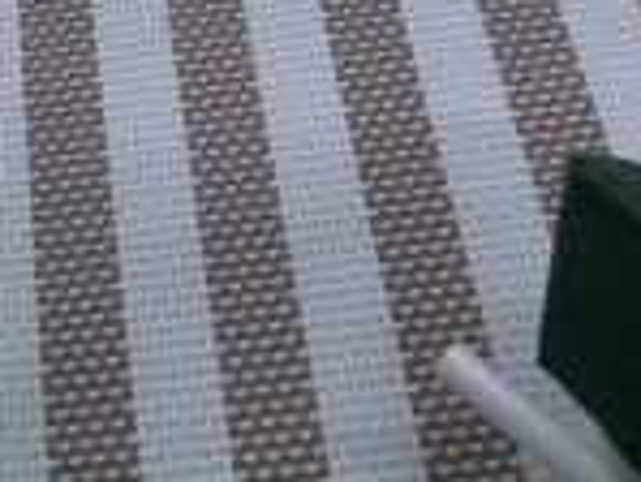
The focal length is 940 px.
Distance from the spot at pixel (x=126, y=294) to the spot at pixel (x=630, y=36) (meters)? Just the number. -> 0.081
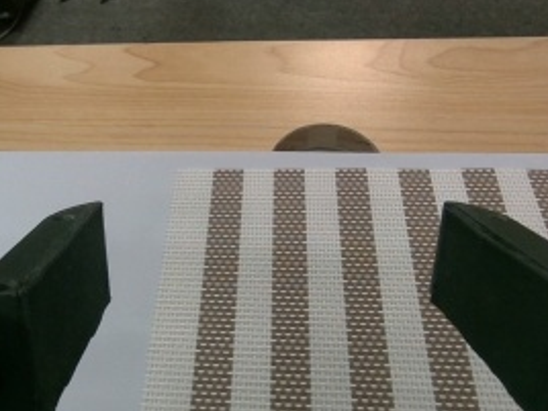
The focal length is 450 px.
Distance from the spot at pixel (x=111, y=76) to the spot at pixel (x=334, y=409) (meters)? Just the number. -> 0.192
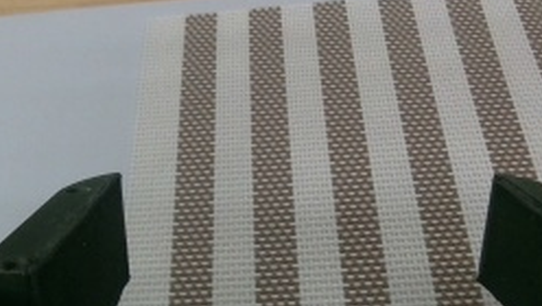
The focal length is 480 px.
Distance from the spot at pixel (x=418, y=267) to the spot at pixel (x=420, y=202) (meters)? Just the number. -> 0.019
